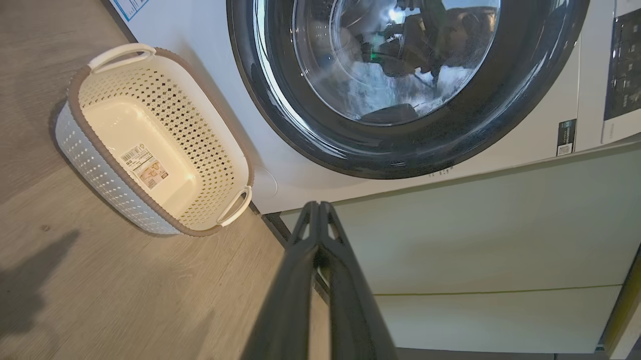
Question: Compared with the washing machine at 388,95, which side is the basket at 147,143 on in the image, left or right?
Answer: Left

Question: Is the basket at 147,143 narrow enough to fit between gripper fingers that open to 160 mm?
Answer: Nope

